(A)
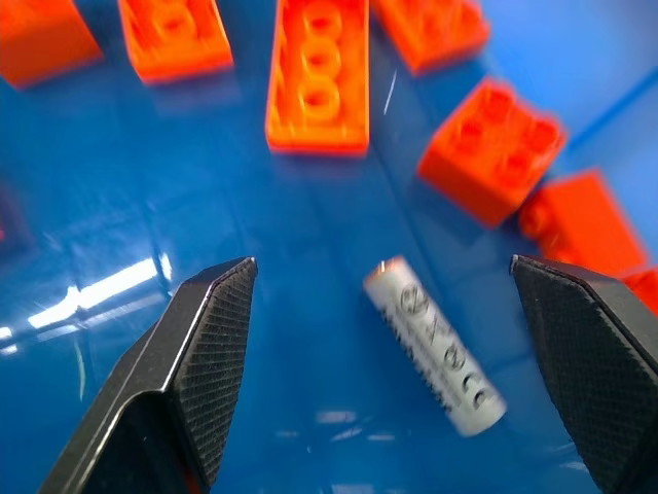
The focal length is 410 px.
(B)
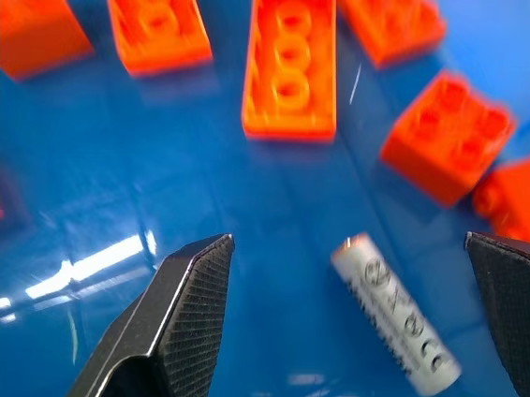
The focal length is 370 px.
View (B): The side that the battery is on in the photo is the right.
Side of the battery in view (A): right.
